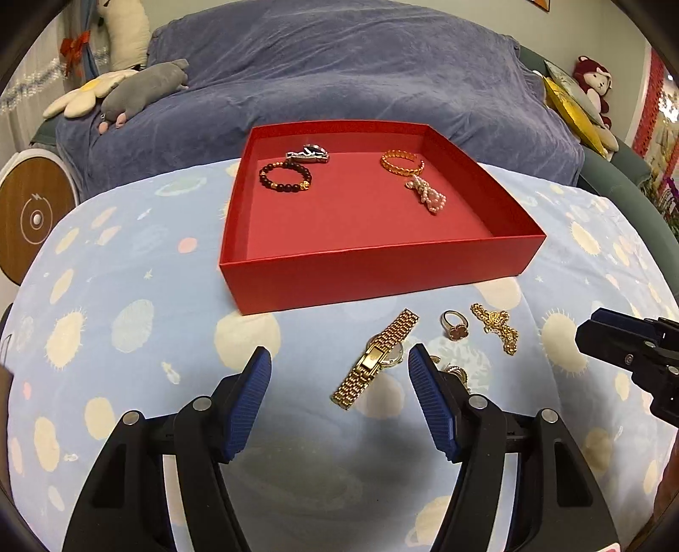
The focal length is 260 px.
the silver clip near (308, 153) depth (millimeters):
296
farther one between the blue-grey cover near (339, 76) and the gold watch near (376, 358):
blue-grey cover
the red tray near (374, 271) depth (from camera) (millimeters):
157
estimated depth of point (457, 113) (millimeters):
655
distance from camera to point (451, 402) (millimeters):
75
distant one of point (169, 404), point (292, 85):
point (292, 85)
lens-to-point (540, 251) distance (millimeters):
224
